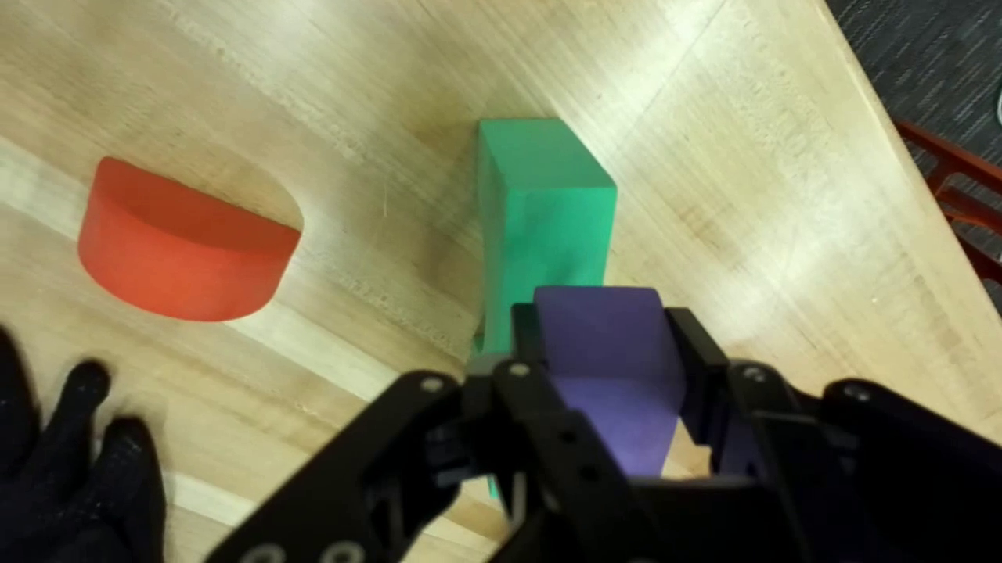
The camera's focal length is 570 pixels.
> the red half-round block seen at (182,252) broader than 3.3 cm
yes
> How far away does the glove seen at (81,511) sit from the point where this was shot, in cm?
28.5 cm
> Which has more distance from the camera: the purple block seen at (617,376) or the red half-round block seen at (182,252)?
the red half-round block
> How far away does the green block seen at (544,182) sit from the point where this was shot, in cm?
18.5 cm
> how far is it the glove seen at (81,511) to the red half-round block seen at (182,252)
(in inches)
6.6 in
